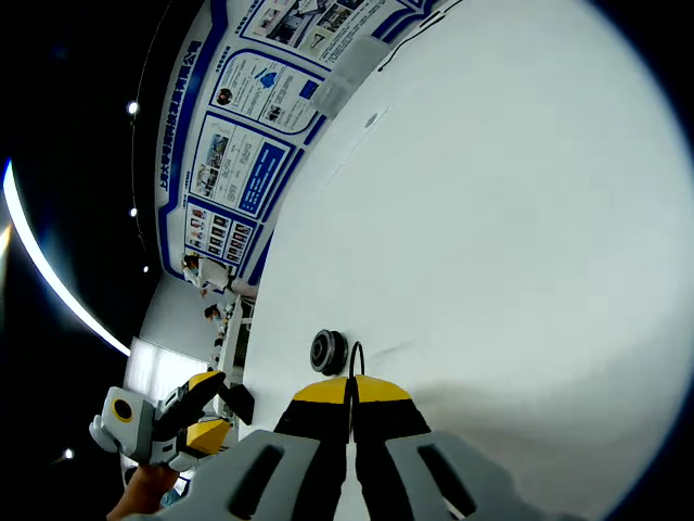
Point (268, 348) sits 17.6in from the camera.
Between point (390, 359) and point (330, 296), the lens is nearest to point (390, 359).
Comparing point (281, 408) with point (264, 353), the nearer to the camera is point (281, 408).
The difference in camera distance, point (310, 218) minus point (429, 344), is 14.4in.
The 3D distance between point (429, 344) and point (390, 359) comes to 1.4in.
